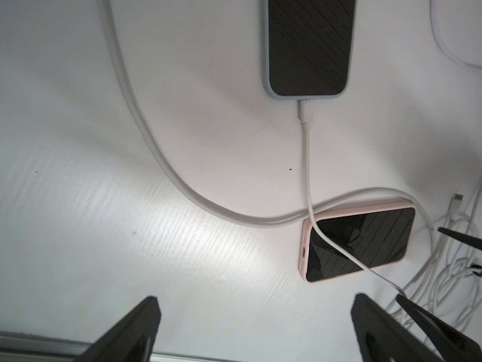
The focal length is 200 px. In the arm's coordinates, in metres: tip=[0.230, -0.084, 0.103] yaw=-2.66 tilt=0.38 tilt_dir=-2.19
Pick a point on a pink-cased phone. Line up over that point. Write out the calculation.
Pink-cased phone: pixel (329, 214)
Spot straight below the gripper: (223, 216)
Error right in the image ≈ 0.109 m
Error up in the image ≈ -0.013 m
Image right, in the arm's axes = (cos(yaw), sin(yaw)) = (cos(-2.66), sin(-2.66)) = (-0.886, -0.463)
Image up, in the arm's axes = (-sin(yaw), cos(yaw)) = (0.463, -0.886)
Move = error right × image right + error up × image up = 0.109 × (-0.886, -0.463) + (-0.013) × (0.463, -0.886) = (-0.103, -0.039) m
New position = tip + move = (0.230, -0.084) + (-0.103, -0.039) = (0.127, -0.123) m
Distance to move = √((-0.103)² + (-0.039)²) = 0.110 m
Lined up before the move (within 0.02 m)? 0.110 ≥ 0.02, so no
